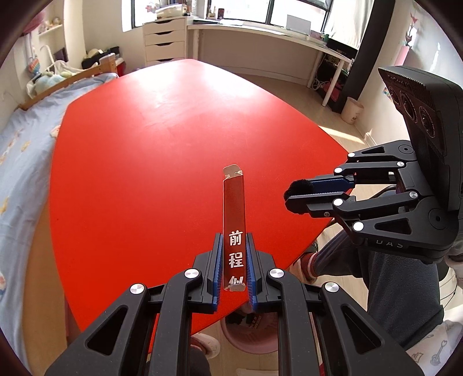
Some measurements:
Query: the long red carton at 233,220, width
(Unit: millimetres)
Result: 15 millimetres
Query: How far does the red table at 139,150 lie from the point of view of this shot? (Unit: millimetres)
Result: 244 millimetres
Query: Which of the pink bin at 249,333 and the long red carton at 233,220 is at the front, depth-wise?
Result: the long red carton
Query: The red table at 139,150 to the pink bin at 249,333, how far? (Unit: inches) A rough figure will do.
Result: 23 inches
